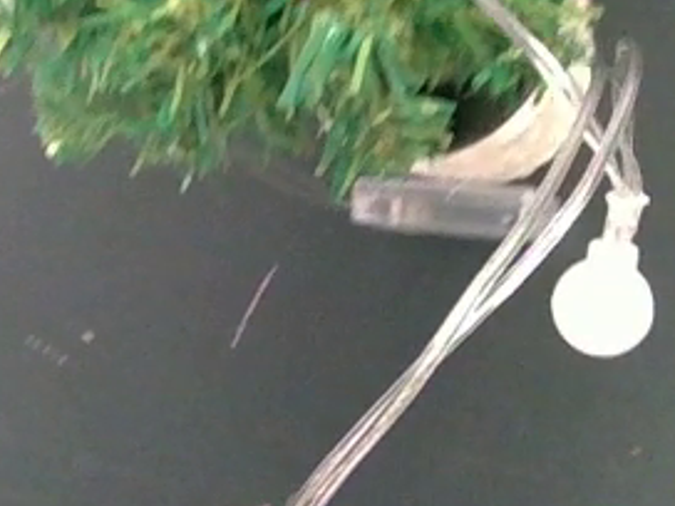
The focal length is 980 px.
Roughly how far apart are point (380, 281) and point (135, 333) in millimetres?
136

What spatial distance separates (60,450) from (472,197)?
0.836ft

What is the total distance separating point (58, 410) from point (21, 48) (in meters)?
0.30

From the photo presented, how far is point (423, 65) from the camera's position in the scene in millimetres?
201

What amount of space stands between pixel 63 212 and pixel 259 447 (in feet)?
0.58

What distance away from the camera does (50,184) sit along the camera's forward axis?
0.53 metres

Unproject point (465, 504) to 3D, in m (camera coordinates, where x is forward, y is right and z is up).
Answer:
(0.391, 0.050, -0.099)

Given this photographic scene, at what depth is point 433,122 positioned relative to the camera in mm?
220

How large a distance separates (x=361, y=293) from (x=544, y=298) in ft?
0.26

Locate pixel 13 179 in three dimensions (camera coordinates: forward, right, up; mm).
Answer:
(544, -184, 42)

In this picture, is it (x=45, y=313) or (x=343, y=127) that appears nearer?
(x=343, y=127)

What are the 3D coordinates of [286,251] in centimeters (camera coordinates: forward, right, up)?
(44.9, -2.4, 0.1)

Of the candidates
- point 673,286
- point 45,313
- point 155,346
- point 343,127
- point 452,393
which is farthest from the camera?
point 45,313

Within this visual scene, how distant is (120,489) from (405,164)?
306 millimetres

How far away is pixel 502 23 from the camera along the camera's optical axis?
0.671 ft

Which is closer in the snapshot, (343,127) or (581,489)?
(343,127)

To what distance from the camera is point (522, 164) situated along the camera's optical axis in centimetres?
37.8

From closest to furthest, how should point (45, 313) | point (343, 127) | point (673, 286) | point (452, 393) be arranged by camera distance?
point (343, 127), point (673, 286), point (452, 393), point (45, 313)

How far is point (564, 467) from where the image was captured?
37.6 centimetres

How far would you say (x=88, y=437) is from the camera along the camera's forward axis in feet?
1.60

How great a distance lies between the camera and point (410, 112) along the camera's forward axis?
20.8 cm

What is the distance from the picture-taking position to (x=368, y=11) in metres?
0.19

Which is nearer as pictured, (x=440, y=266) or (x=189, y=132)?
(x=189, y=132)
